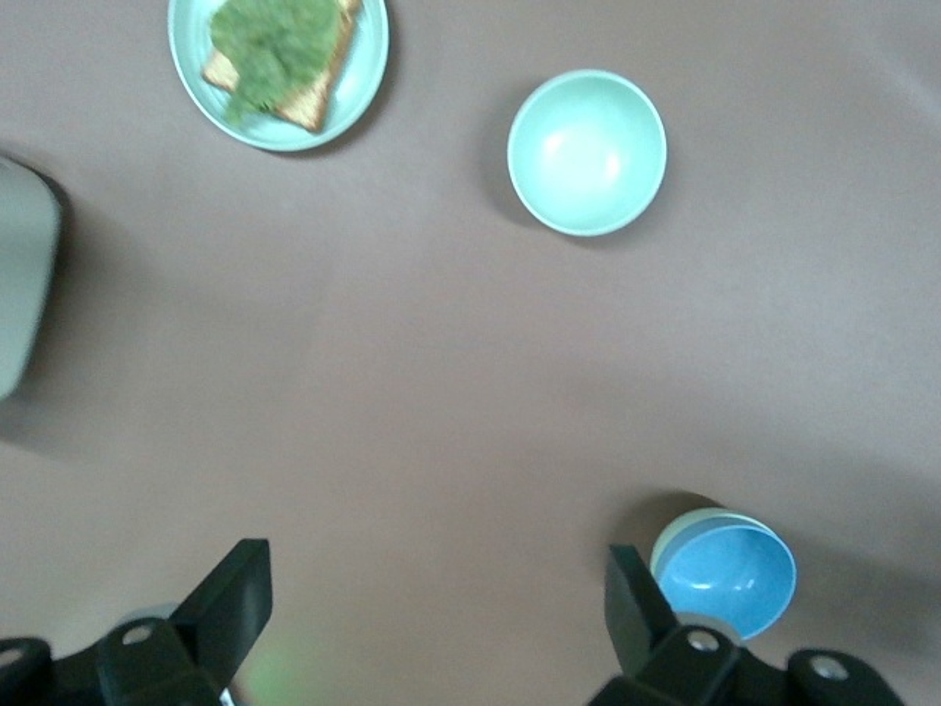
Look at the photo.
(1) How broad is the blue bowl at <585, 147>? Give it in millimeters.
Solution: About 135 mm across.
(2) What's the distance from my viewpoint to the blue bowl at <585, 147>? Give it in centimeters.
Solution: Roughly 52.8 cm.
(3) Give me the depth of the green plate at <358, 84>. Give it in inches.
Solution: The depth is 20.8 in.
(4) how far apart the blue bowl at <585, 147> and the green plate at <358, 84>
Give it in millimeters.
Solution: About 220 mm.
